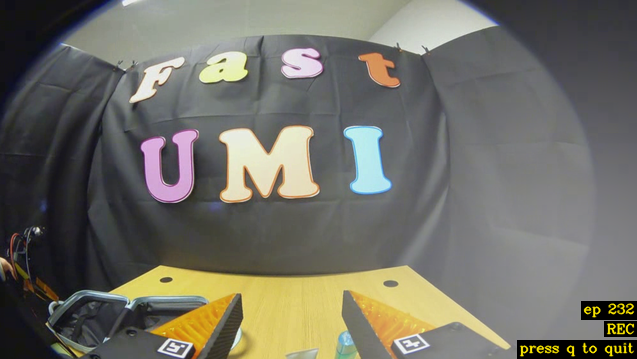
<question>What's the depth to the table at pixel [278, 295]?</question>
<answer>590 mm</answer>
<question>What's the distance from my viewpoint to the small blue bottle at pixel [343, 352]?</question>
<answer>215 mm</answer>
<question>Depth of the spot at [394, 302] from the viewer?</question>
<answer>539 mm</answer>
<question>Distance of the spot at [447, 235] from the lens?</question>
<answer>885 mm</answer>
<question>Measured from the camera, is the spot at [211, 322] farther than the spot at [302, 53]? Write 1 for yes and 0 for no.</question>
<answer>0</answer>
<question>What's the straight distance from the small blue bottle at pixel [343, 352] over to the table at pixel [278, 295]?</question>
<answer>442 mm</answer>
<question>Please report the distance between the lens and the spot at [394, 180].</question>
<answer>861 mm</answer>
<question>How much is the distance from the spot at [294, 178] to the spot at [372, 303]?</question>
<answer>700 mm</answer>
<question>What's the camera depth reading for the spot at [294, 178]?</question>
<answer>793 mm</answer>
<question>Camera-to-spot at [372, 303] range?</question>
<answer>112 mm</answer>
